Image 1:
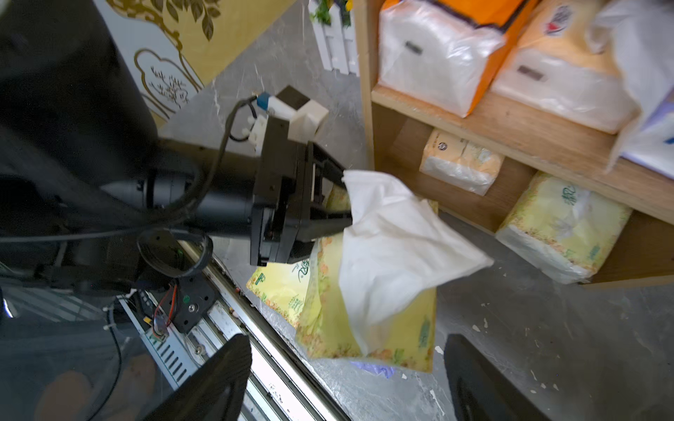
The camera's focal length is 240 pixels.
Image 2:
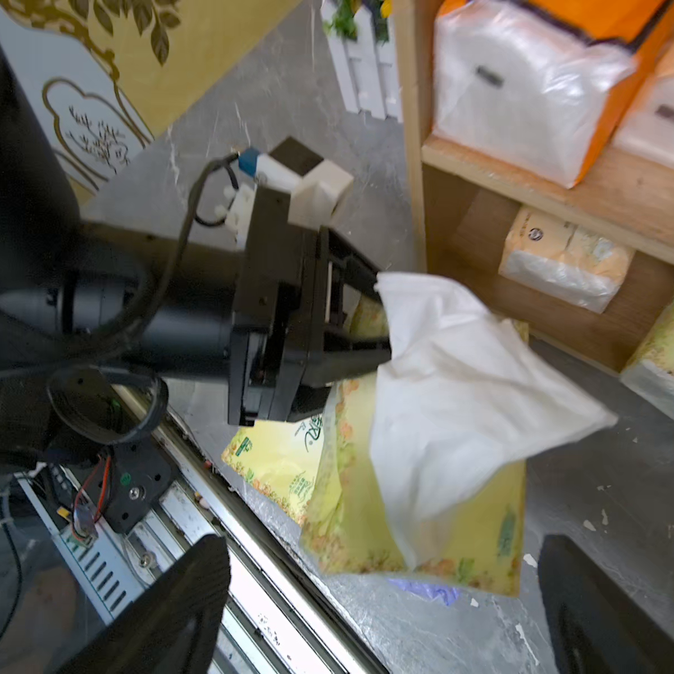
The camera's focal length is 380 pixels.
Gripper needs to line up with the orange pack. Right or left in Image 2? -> Right.
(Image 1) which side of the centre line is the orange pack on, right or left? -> Right.
